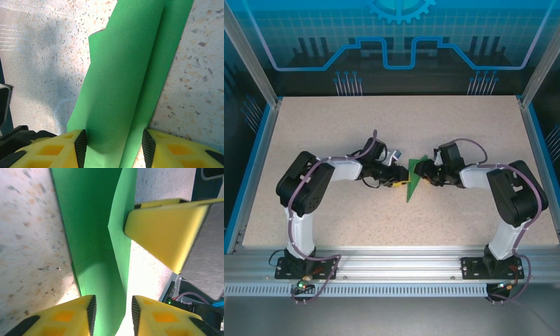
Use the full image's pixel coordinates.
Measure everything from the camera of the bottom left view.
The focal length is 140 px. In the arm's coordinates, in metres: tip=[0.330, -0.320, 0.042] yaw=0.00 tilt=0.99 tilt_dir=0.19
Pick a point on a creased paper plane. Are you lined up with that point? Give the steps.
Creased paper plane: pixel (94, 220)
Where the gripper would land if lowered straight down: (86, 289)
Offset right in the image ≈ 0.007 m
Offset up in the image ≈ 0.053 m
Image right, in the arm's axes = (cos(yaw), sin(yaw)) = (cos(0.00), sin(0.00)) = (1.000, 0.000)
Image up, in the arm's axes = (-sin(yaw), cos(yaw)) = (0.000, 1.000)
Move = offset right * image right + offset up * image up = 0.007 * (1.000, 0.000) + 0.053 * (0.000, 1.000) = (0.007, 0.053) m
New position = tip + move = (0.330, -0.320) + (0.007, 0.053) = (0.337, -0.267) m
Length of the move = sqrt(0.007^2 + 0.053^2) = 0.053 m
Lined up (within 0.02 m)? 0.053 >= 0.02, so no
